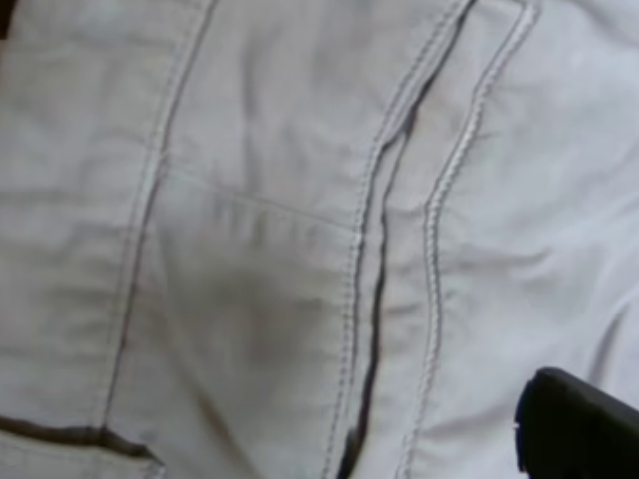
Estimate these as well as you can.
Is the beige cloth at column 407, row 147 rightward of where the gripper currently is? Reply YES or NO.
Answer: YES
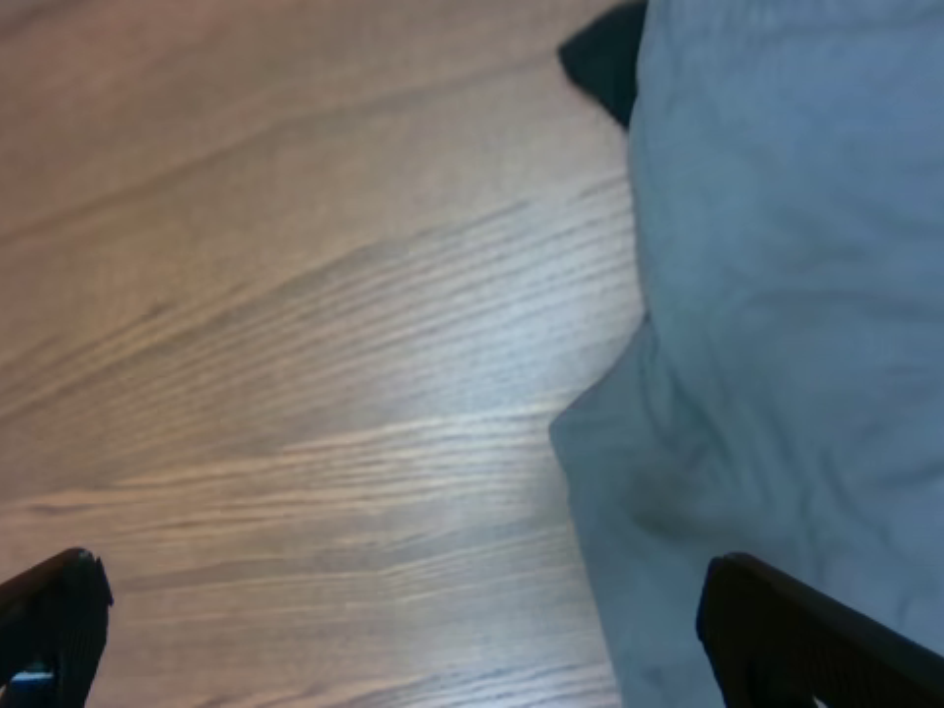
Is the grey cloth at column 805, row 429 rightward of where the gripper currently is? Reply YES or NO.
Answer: YES
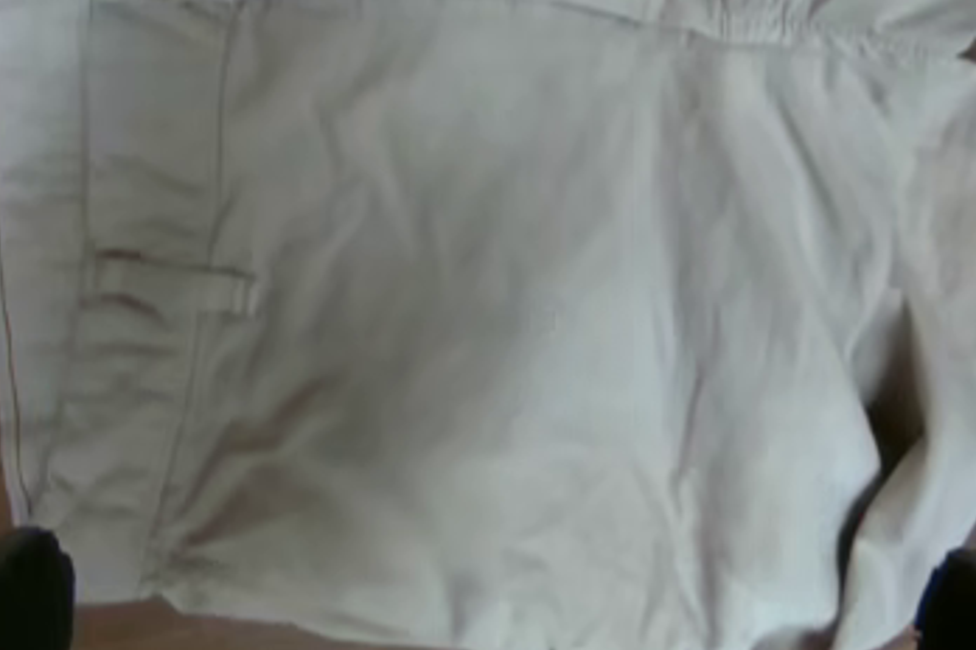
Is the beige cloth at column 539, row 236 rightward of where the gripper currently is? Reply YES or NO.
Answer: YES
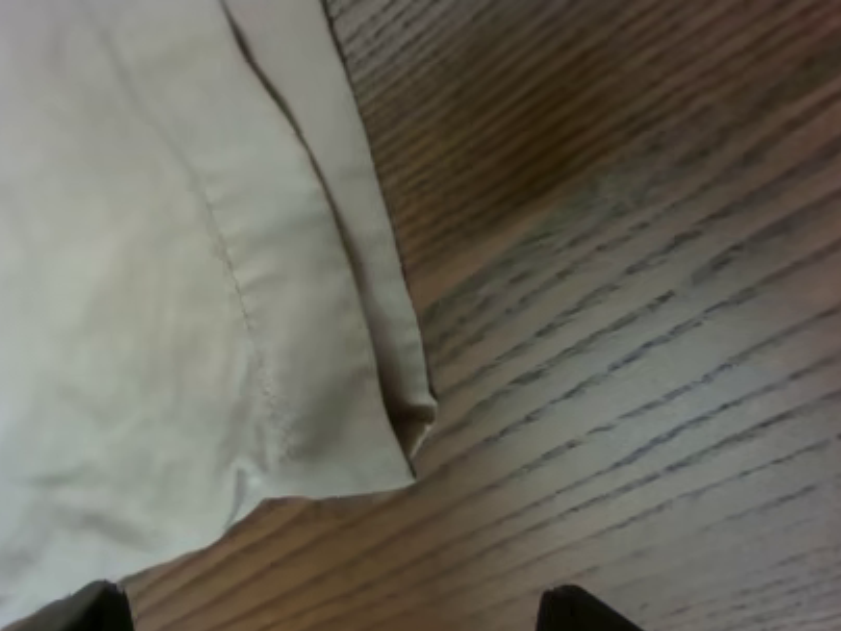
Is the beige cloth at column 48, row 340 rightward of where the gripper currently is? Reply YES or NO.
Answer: NO
